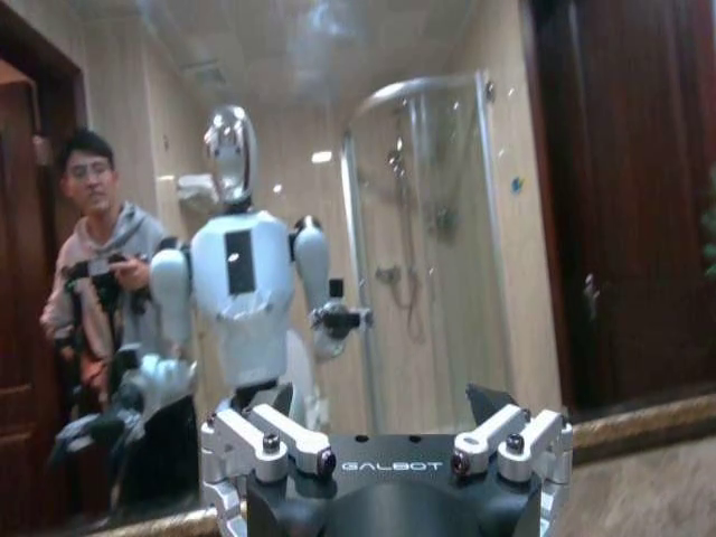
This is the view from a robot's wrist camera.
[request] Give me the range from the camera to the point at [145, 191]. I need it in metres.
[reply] 1.9
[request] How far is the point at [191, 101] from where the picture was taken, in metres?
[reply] 2.5
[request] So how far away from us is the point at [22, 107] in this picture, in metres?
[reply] 1.7
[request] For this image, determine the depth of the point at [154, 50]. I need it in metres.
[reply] 2.0
